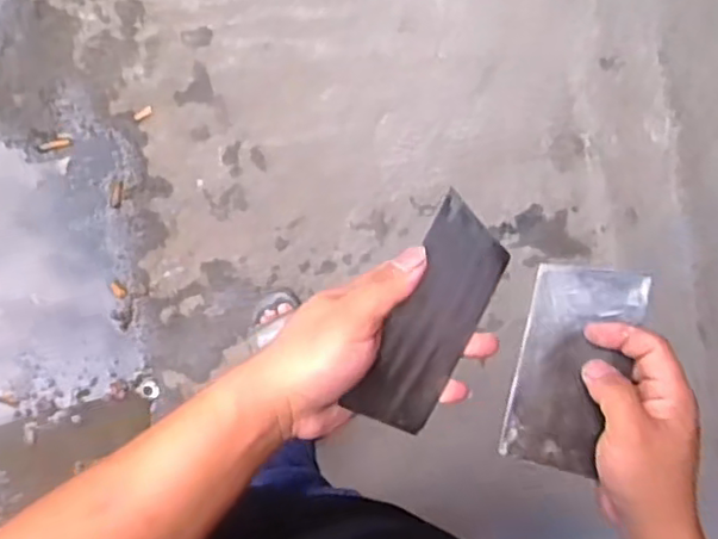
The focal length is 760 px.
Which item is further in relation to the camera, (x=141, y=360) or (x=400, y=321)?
(x=141, y=360)

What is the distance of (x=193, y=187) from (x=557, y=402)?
38.98 inches

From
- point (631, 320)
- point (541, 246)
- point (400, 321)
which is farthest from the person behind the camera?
point (541, 246)

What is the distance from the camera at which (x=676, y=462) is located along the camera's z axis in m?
0.430

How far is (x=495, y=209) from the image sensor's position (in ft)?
4.331

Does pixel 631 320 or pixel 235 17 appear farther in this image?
pixel 235 17

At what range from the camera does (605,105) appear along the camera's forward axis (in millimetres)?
1336

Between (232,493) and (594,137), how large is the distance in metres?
1.106

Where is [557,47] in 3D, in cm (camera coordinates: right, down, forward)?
(34.9, -38.7, 133.7)

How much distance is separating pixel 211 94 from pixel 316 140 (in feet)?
0.655

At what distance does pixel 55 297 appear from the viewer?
130.5 cm

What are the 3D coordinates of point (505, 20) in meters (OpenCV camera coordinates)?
(0.255, -0.429, 1.328)

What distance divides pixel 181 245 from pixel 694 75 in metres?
0.958

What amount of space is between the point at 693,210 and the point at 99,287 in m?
1.062

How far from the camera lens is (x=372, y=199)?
132.0 cm

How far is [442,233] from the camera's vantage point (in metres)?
0.434

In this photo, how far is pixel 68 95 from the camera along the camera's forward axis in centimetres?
132.8

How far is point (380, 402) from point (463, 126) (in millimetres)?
947

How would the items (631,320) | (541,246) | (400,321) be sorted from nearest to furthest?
(400,321), (631,320), (541,246)

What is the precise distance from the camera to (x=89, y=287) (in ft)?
4.335

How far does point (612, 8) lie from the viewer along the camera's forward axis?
1353 millimetres

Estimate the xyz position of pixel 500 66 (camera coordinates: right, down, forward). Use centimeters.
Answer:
(24.7, -35.1, 132.7)

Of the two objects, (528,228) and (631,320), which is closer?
(631,320)
